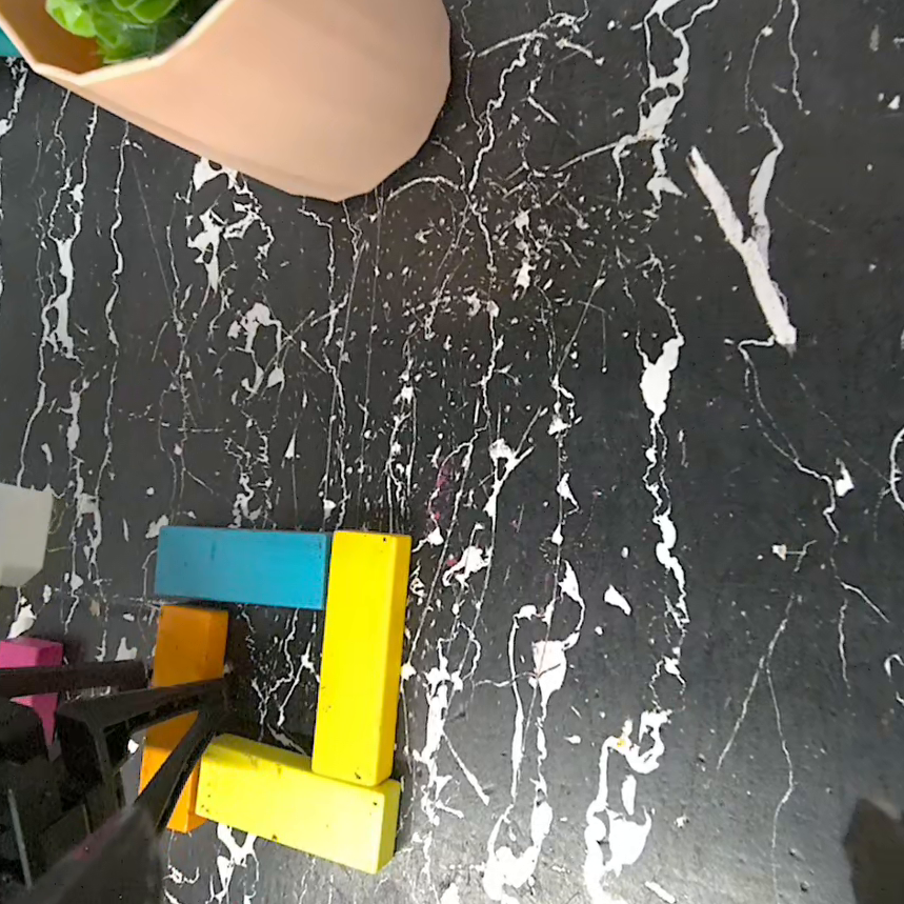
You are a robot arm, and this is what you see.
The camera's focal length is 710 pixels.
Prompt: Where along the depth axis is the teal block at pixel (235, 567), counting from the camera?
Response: 30.7 centimetres or so.

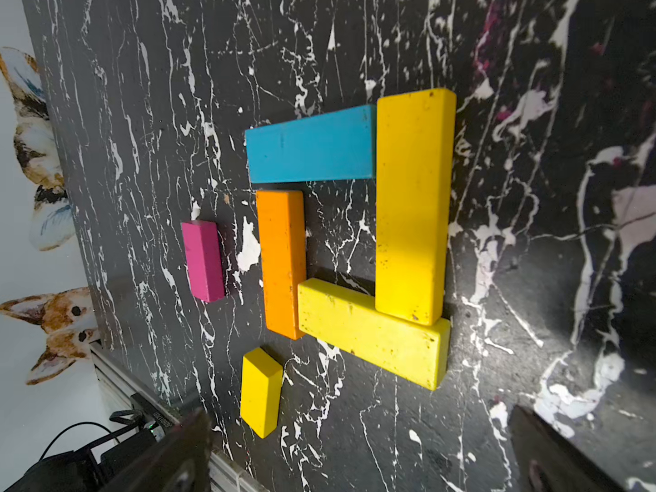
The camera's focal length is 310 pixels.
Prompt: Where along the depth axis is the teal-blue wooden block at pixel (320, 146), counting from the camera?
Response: 15.0 centimetres or so.

